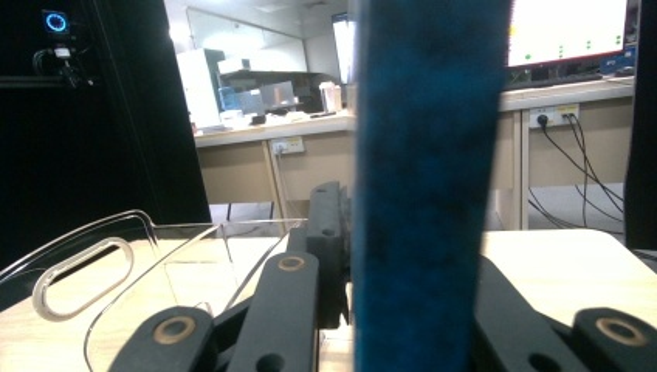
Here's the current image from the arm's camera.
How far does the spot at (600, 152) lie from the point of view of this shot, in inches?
52.1 in
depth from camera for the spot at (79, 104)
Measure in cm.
128.5 cm
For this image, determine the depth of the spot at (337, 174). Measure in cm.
155.8 cm
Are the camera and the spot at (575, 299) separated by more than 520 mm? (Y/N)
N
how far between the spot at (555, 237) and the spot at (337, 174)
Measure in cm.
115.8 cm
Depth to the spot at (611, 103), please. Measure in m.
1.264 m
